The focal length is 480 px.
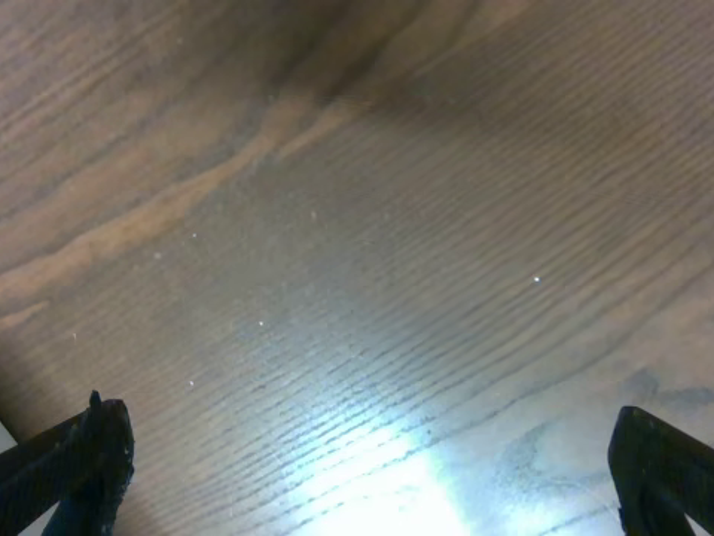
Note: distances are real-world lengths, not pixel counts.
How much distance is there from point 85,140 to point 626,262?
27.3 cm

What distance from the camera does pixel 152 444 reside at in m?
0.255

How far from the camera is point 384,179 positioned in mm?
234

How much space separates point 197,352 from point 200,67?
0.140m

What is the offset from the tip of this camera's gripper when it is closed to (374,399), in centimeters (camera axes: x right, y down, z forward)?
(0.6, 3.3, 15.2)

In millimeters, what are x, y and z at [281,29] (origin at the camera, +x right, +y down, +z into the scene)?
(-35, -113, 229)

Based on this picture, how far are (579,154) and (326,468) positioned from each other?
0.202 metres

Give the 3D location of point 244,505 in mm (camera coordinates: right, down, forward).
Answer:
(-59, 126, 256)

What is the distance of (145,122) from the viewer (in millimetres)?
237

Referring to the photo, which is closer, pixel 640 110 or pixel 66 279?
pixel 640 110

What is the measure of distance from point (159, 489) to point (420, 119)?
233mm

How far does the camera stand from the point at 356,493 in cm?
25.3

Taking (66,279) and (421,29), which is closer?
(421,29)

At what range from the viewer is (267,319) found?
24.5cm

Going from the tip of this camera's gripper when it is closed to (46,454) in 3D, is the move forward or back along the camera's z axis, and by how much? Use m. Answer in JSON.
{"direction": "back", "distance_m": 0.022}

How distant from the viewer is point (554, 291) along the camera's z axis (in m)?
0.236

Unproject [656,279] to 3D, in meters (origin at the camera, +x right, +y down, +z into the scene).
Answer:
(0.148, 0.005, 0.233)

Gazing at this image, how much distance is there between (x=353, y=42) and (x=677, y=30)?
153mm

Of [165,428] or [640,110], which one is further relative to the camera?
[165,428]

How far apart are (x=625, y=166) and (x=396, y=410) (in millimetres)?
165

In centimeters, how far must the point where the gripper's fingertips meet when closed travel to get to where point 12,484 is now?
5.7

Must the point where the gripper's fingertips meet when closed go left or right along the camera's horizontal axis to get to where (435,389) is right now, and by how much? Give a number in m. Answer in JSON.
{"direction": "right", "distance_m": 0.037}

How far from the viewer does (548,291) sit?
9.29 inches

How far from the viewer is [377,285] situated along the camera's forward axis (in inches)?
9.45

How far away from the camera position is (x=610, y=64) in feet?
0.731
